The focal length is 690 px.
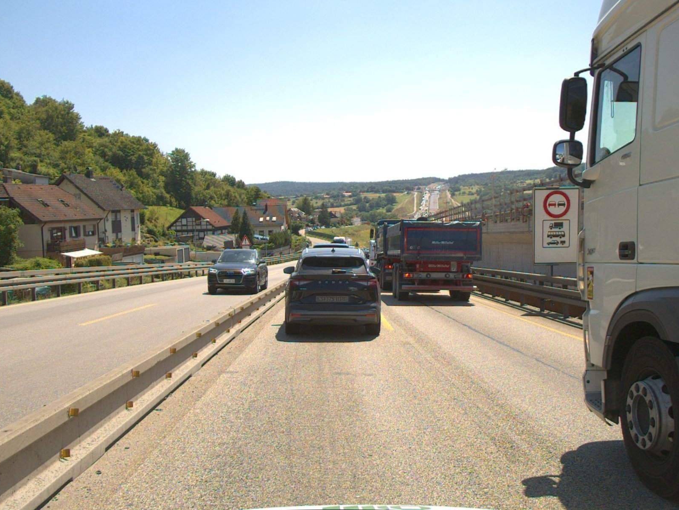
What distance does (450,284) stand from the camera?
22.6m

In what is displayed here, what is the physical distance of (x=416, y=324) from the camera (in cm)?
1488

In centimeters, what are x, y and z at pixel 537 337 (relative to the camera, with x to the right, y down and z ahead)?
(364, 143, 1258)

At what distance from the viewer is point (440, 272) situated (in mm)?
21592

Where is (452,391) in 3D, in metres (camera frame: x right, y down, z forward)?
(1.26, 1.45, 7.65)

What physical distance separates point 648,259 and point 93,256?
75.7 m

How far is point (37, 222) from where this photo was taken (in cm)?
6952

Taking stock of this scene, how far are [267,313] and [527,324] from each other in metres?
6.46

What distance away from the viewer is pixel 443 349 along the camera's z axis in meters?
10.9

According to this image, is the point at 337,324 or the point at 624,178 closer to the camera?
the point at 624,178

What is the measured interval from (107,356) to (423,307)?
36.3ft

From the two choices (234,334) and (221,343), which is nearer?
(221,343)

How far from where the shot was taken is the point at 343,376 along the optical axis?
337 inches

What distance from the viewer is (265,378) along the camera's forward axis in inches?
333

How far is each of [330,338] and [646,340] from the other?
26.8 feet

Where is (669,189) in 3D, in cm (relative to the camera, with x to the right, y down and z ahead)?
(205, -39, 426)

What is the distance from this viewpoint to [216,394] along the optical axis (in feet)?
24.6

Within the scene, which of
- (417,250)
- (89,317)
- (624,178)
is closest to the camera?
(624,178)

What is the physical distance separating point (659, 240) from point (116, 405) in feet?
13.6

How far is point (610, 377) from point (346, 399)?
2.83 meters

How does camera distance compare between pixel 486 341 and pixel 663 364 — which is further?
pixel 486 341

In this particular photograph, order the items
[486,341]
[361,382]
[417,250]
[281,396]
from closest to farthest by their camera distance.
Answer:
[281,396], [361,382], [486,341], [417,250]

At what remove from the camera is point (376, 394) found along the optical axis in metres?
7.40
